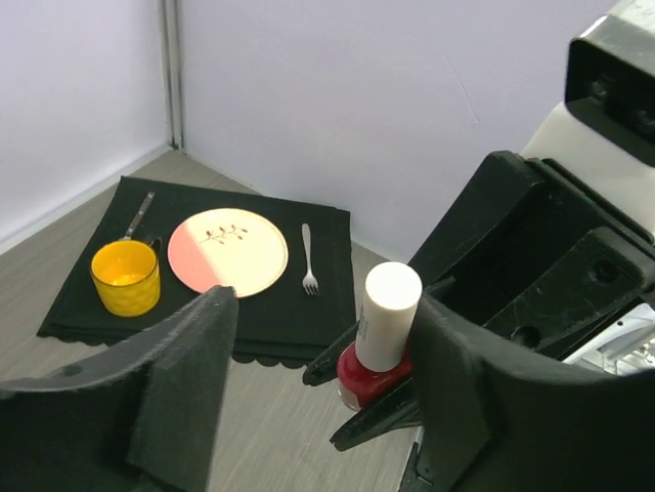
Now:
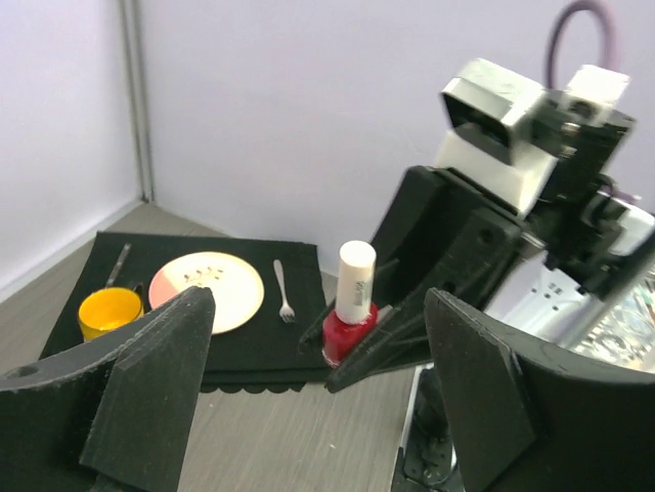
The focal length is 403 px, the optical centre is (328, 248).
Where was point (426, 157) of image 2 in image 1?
[484, 127]
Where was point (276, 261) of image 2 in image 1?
[305, 225]
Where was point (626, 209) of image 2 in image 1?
out of view
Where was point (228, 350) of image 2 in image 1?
[244, 316]
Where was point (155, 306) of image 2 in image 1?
[172, 263]
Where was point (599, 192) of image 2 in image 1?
out of view
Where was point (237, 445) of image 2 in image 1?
[244, 419]
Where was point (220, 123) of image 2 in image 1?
[256, 68]
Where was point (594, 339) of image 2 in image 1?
[646, 349]
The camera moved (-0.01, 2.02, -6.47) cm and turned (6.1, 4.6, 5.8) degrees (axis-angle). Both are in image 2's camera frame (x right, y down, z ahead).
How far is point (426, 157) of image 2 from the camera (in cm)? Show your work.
Same point in image 1: (484, 127)
Lens distortion: small
With the camera's turn undone = (484, 127) rotated by (-6.1, -4.6, -5.8) degrees = (434, 162)
Shift in x = 434 − 426 = 8 px, too small to triangulate
Depth by eye ≈ 73.0 cm
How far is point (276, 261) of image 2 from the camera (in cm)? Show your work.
Same point in image 1: (305, 225)
Lens distortion: small
With the camera's turn undone = (305, 225) rotated by (-6.1, -4.6, -5.8) degrees = (272, 272)
Shift in y = 272 − 261 = 11 px
Pixels from centre = 272 − 248 = 24 px
Depth = (focal length × move down − pixels from centre × move ahead) / shift = (403 × 2.02 − 24 × (-6.47)) / 11 = (814.06 − (-155.28)) / 11 = 969.34 / 11 = 88.1 cm
